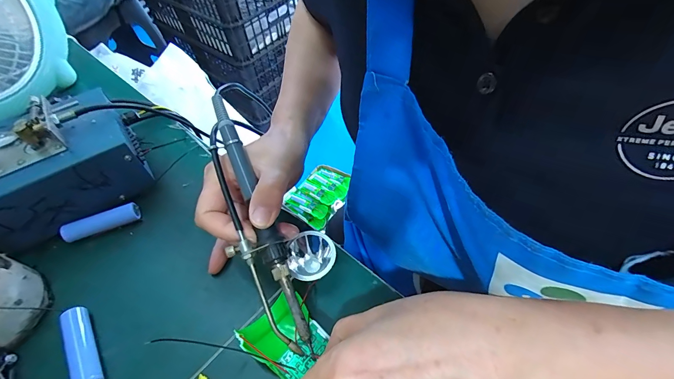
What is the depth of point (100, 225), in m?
0.32
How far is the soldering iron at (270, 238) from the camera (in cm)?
24.9
